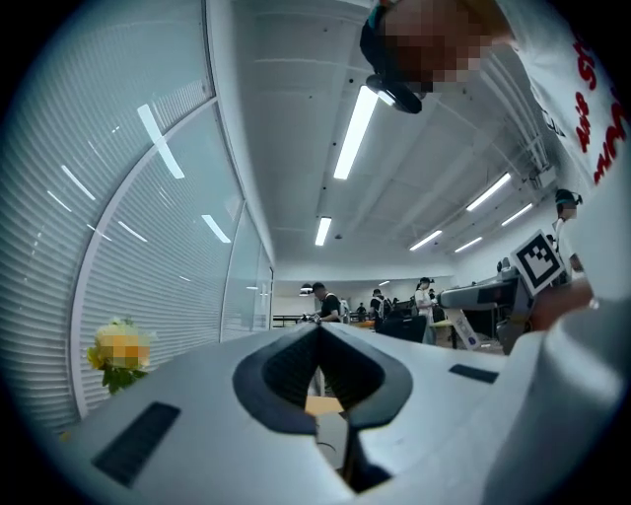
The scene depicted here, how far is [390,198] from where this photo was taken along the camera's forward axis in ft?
11.10

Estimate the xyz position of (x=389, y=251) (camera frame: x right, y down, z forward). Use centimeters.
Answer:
(271.7, -8.3, 514.2)

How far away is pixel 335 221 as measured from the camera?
4143 mm

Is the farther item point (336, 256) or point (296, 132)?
point (336, 256)

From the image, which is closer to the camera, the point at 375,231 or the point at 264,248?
the point at 264,248

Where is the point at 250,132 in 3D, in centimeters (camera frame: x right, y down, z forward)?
(-76.3, -141.6, 137.8)

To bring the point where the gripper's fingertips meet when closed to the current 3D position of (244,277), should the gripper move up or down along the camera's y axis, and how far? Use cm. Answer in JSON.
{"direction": "down", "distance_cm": 23.8}

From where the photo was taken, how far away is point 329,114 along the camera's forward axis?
1.67 meters

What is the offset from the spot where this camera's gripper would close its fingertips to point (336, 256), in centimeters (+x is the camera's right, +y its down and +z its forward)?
(66.8, 6.7, 472.1)

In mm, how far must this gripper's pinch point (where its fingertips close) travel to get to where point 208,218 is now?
1112

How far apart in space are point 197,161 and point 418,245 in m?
4.95

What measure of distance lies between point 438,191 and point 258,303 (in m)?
4.70

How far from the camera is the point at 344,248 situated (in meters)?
4.95

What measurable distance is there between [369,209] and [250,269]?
320.6 centimetres

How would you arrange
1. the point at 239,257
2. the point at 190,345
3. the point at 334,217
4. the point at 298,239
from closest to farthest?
the point at 190,345 < the point at 239,257 < the point at 334,217 < the point at 298,239

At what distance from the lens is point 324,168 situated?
256.6 cm

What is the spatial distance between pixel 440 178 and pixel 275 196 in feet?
12.59

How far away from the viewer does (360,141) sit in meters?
1.39

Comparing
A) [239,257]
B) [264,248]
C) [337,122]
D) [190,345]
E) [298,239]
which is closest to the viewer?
[190,345]

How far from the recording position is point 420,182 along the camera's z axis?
285.5 centimetres

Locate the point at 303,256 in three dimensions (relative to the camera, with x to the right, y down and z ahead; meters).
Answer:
(-0.408, 0.117, 4.680)

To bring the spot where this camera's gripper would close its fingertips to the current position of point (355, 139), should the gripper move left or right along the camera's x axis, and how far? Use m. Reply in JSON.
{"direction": "right", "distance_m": 0.424}

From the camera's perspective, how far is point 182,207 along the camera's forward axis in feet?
2.01

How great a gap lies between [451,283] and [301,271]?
6394 millimetres

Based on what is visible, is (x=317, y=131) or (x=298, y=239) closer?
(x=317, y=131)

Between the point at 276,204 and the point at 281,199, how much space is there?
0.632 ft

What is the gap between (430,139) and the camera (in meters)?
1.88
